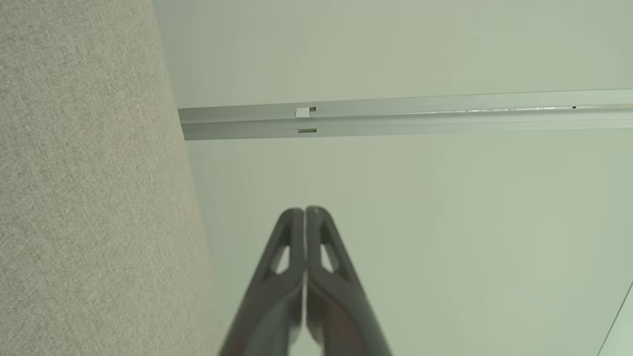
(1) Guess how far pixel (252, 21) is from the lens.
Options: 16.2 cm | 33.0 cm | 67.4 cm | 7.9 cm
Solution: 67.4 cm
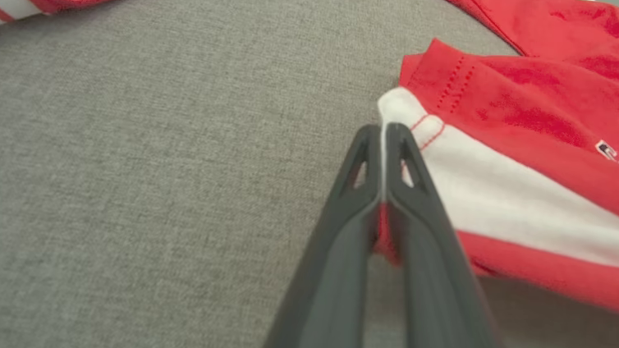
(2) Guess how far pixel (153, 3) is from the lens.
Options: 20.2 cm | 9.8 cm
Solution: 20.2 cm
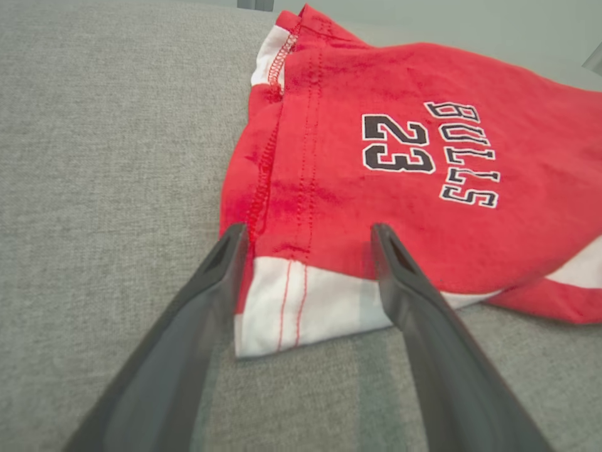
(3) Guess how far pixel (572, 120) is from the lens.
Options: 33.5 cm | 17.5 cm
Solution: 17.5 cm
